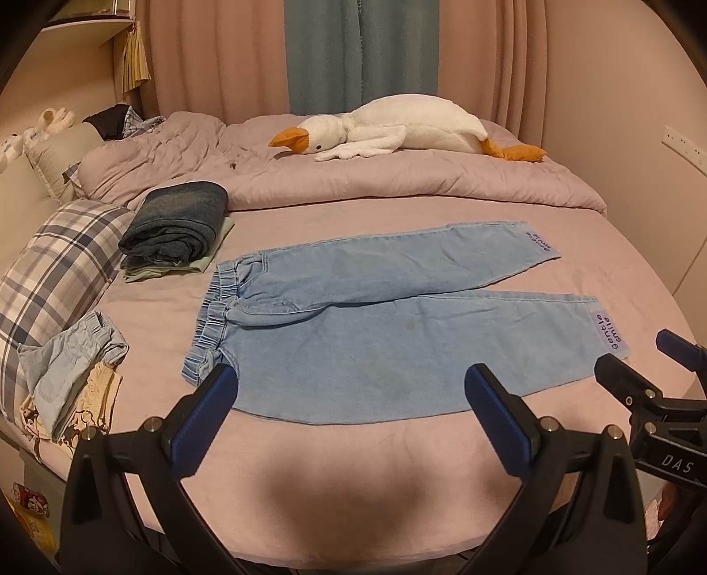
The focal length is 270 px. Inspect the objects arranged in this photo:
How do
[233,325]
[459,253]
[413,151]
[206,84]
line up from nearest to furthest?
[233,325] < [459,253] < [413,151] < [206,84]

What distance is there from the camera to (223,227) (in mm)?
528

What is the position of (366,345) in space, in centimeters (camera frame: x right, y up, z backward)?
(1.4, -6.9, -33.2)

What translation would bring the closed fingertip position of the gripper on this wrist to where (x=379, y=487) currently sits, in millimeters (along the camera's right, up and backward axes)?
(22, -154, -78)

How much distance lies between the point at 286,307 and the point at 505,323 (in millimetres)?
313

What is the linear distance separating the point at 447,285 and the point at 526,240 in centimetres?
26.5

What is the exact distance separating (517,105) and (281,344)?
1.67 meters

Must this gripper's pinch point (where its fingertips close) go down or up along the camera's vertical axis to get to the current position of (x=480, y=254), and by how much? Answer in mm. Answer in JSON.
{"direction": "up", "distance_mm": 100}

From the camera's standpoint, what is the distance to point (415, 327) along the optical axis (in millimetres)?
348

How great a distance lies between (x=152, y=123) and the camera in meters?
0.80

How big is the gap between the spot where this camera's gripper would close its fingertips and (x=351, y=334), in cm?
21.5

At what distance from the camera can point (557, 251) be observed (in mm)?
464

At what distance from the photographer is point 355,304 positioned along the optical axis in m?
0.38

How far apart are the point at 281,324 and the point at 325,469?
0.658ft

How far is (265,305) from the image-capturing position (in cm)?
37.6

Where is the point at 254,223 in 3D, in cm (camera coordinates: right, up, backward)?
(-22.7, 14.8, -56.9)

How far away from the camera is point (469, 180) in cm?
60.4

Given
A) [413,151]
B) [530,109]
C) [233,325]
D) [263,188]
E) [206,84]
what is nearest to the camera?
[233,325]

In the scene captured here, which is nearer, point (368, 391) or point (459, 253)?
point (368, 391)

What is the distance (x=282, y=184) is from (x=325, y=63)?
2.915 feet

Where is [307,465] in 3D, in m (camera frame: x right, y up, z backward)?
(-0.048, -0.175, -0.226)

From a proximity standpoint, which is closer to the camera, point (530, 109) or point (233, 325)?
point (233, 325)

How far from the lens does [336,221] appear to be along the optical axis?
1.813 feet

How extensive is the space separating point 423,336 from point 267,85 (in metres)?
1.36

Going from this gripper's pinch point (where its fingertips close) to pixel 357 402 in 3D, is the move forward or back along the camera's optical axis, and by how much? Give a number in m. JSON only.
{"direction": "forward", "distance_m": 0.146}

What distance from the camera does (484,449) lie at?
22.6 cm

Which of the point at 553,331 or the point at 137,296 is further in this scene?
the point at 137,296
